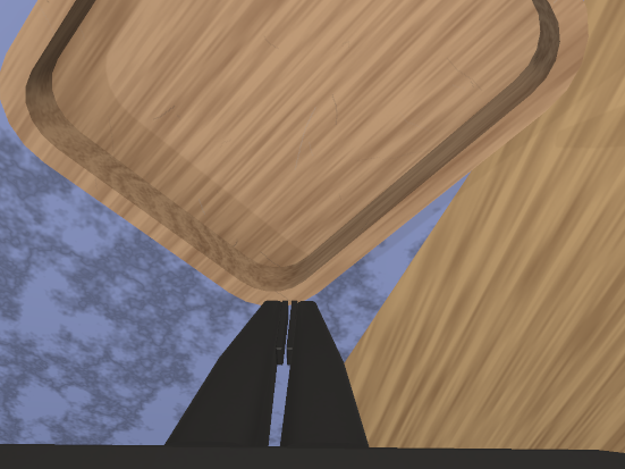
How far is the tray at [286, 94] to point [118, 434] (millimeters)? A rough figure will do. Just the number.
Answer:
210
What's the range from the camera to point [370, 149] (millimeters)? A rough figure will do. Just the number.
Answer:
166
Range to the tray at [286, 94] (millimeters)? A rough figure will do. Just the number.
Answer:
157
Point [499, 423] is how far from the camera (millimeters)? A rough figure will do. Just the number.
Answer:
246
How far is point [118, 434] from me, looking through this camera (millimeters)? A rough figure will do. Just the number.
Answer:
264
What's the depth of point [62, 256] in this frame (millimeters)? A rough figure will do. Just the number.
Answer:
201
